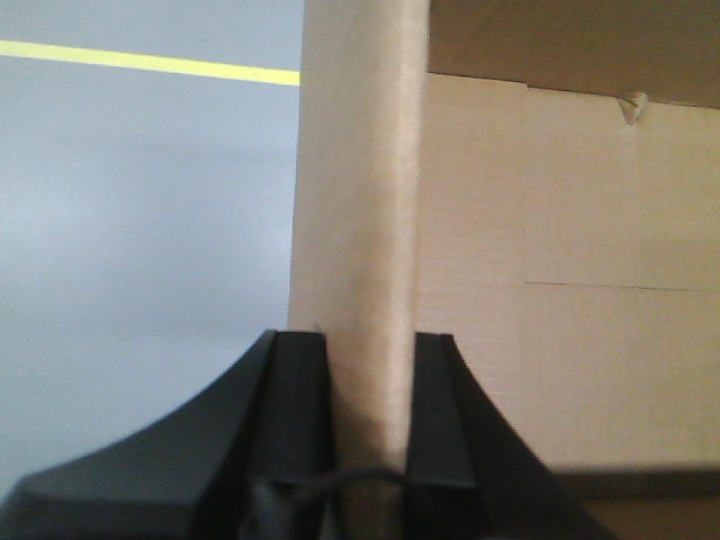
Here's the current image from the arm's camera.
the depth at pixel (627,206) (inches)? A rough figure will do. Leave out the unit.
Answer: 14
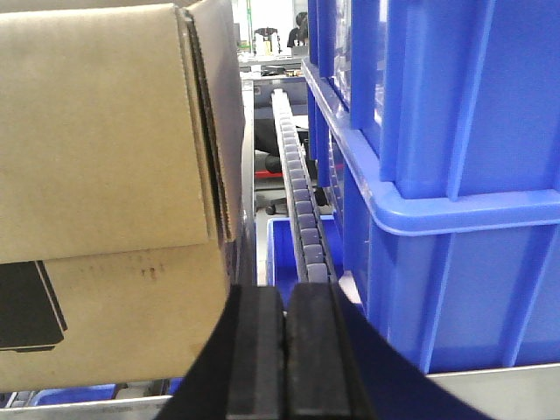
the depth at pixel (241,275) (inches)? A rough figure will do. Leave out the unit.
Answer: 17
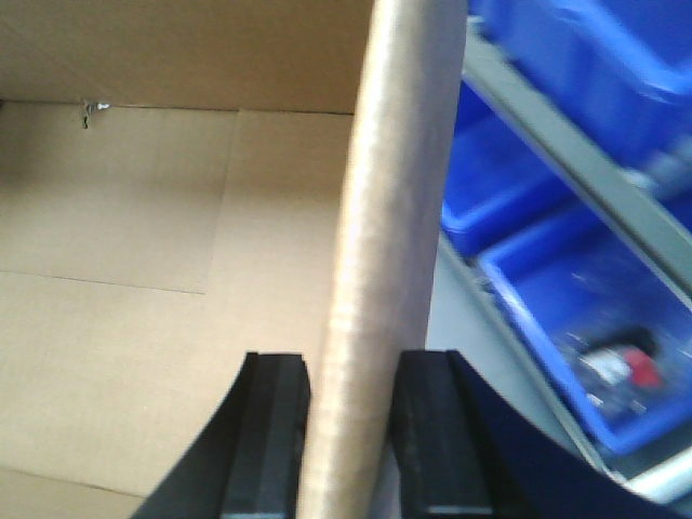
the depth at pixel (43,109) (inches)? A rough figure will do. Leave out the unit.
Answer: 15
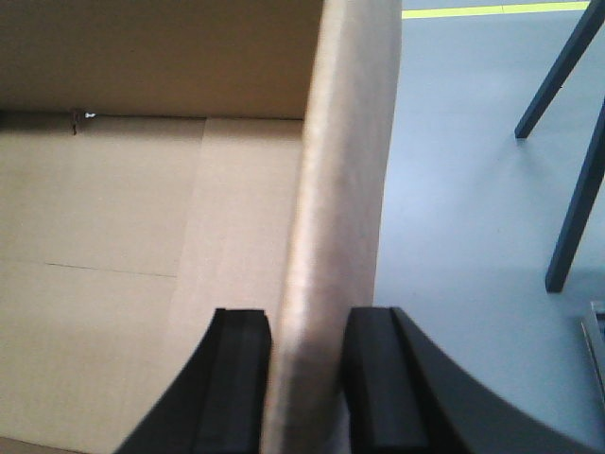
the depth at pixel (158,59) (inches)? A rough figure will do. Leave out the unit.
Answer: 12
